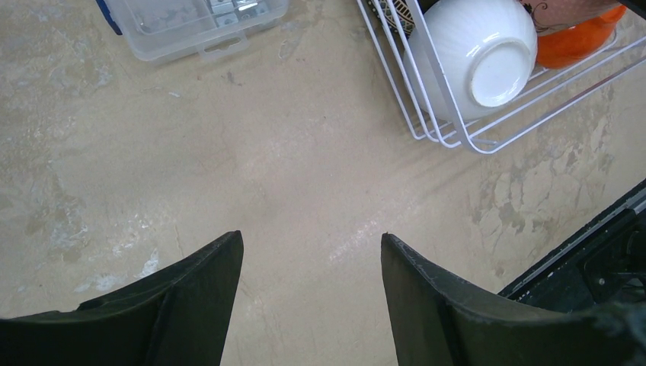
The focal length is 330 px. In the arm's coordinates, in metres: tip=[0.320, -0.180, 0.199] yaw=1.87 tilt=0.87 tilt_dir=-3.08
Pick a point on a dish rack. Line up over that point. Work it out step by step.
Dish rack: at (463, 133)
Spot straight below the gripper: (269, 207)
Offset right in the picture ≈ 0.142 m
Offset up in the picture ≈ 0.065 m
Picture right, in the arm's axes = (cos(yaw), sin(yaw)) = (cos(1.87), sin(1.87)) = (-0.295, 0.956)
Picture up, in the arm's axes = (-sin(yaw), cos(yaw)) = (-0.956, -0.295)
Move = offset right · picture right + offset up · picture up = 0.142 · (-0.295, 0.956) + 0.065 · (-0.956, -0.295) = (-0.104, 0.117) m
Target = tip + move = (0.320, -0.180) + (-0.104, 0.117) = (0.216, -0.063) m
Distance to move = √((-0.104)² + 0.117²) = 0.157 m
Lined up to begin with (within 0.02 m)? 0.157 ≥ 0.02, so no
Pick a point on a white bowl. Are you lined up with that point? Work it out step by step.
White bowl: at (481, 30)
Spot straight below the gripper: (269, 207)
Offset right in the picture ≈ 0.160 m
Offset up in the picture ≈ 0.152 m
Picture right, in the arm's axes = (cos(yaw), sin(yaw)) = (cos(1.87), sin(1.87)) = (-0.295, 0.956)
Picture up, in the arm's axes = (-sin(yaw), cos(yaw)) = (-0.956, -0.295)
Move = offset right · picture right + offset up · picture up = 0.160 · (-0.295, 0.956) + 0.152 · (-0.956, -0.295) = (-0.193, 0.108) m
Target = tip + move = (0.320, -0.180) + (-0.193, 0.108) = (0.127, -0.072) m
Distance to move = √((-0.193)² + 0.108²) = 0.221 m
Lined up (within 0.02 m)? 0.221 ≥ 0.02, so no
